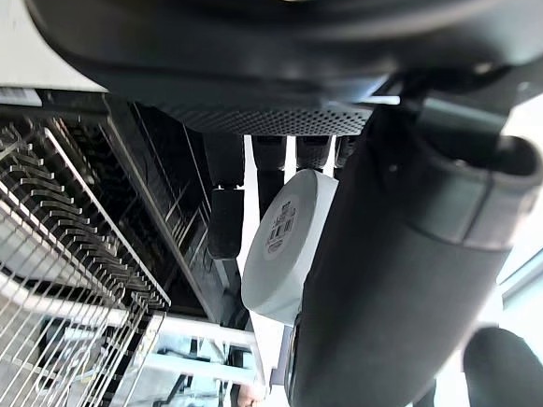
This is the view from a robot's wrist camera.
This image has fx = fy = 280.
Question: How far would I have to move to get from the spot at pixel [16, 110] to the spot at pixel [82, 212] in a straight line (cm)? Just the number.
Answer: 16.3

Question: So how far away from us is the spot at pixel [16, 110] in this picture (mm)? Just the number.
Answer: 296

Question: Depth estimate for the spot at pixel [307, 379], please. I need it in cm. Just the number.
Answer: 6.1

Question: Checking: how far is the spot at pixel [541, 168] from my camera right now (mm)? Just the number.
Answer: 39

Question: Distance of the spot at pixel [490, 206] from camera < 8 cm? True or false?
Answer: True

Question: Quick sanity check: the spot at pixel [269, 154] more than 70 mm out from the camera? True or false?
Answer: True

